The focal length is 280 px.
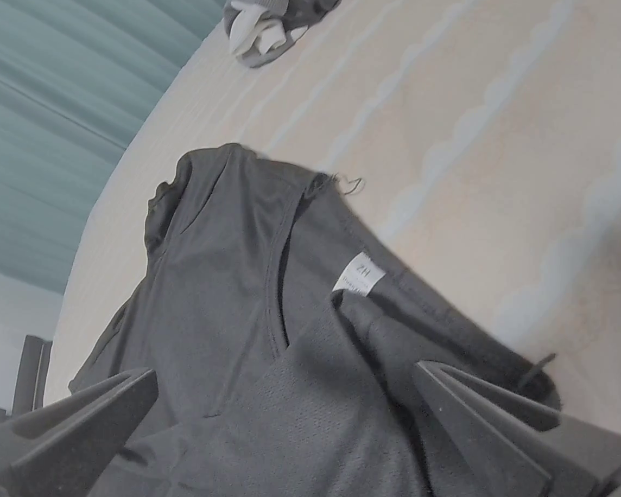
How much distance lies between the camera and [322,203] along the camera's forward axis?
0.596 feet

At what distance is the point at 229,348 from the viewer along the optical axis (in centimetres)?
18.7

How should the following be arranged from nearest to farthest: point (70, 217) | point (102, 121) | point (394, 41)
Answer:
point (394, 41), point (102, 121), point (70, 217)

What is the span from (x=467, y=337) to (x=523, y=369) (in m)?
0.024

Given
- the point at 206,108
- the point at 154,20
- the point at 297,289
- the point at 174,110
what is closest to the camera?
the point at 297,289

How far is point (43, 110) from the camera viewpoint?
1.067 meters

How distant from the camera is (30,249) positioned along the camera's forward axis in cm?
161.1

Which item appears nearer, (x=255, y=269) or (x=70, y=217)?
(x=255, y=269)

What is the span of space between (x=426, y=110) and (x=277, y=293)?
0.481ft

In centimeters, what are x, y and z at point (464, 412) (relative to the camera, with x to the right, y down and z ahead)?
(4.2, 4.4, 6.6)

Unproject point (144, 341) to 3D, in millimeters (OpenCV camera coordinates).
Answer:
(-179, 104, 270)

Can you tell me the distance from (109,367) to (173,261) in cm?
18.7

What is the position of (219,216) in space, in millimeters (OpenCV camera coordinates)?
(-85, -30, 254)

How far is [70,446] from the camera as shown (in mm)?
43

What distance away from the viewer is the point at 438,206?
0.133m

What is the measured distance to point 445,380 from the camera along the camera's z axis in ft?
0.260

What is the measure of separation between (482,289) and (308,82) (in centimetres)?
24.3

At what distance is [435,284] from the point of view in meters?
0.122

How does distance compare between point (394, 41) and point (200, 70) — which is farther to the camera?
point (200, 70)

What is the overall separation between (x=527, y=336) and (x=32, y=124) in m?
2.107

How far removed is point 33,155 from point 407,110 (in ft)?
6.954

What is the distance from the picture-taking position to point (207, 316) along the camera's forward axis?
0.216m
